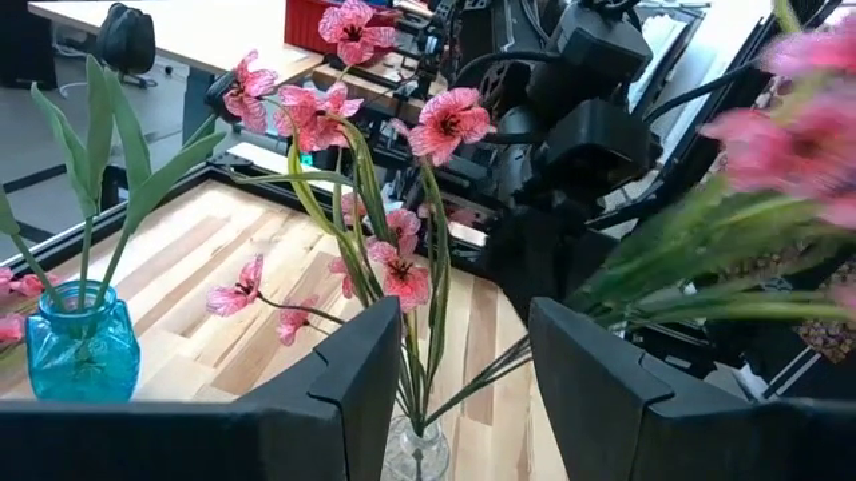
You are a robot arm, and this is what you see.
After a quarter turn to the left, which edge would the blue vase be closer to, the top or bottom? bottom
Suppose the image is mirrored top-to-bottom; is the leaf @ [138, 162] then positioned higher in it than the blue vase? no
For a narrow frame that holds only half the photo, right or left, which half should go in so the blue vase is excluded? right
